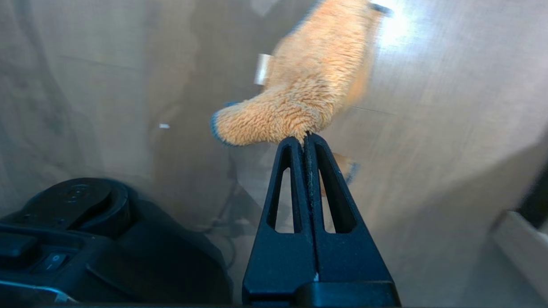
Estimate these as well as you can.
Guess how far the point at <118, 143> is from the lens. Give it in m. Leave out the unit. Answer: 0.525
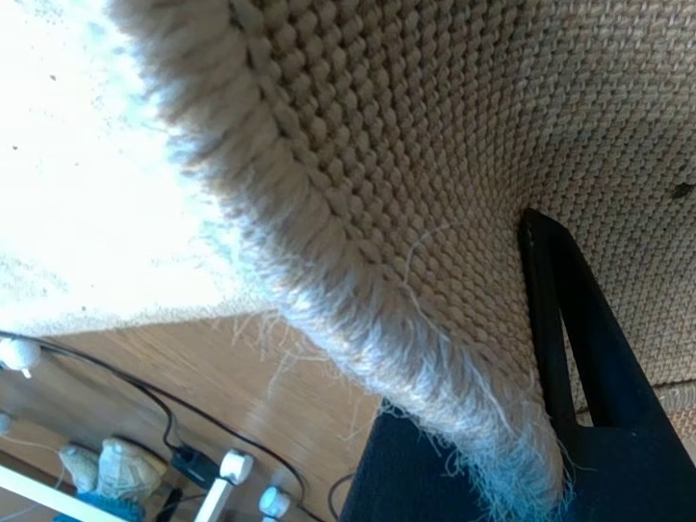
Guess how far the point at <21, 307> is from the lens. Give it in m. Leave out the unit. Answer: 0.873
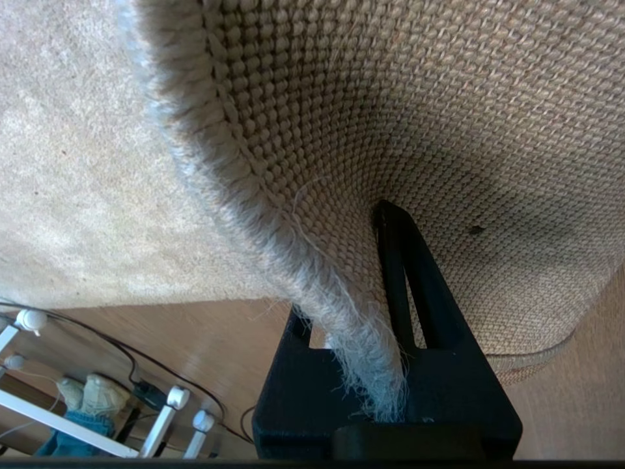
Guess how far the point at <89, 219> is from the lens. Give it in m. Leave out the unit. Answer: 0.513
